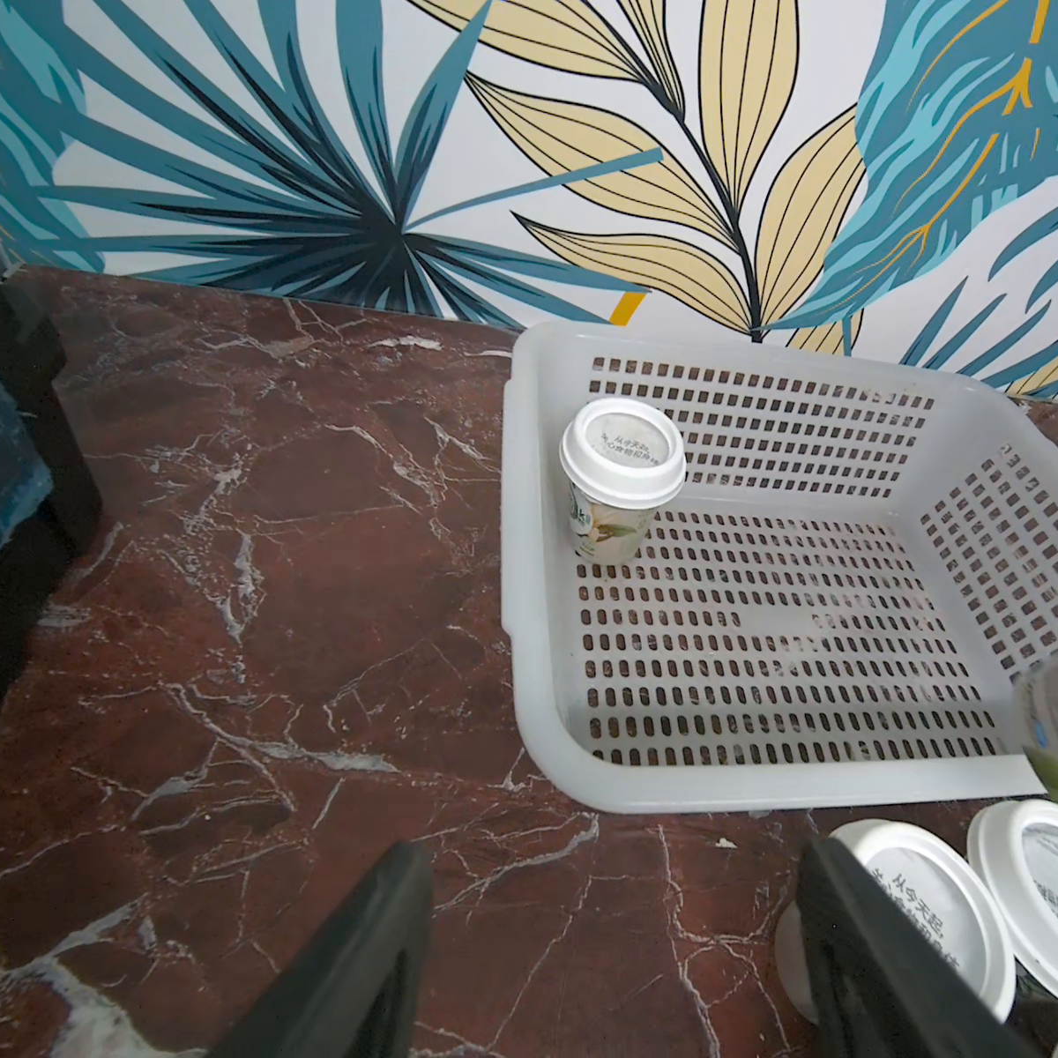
Operator: If the white basket located at (887, 548) were slid sideways to the nearer side edge of the photo, which edge would it reach, right or left?
Robot: right
Operator: Would the white basket located at (887, 548) have to move rightward in the picture to reach its centre?
Robot: no
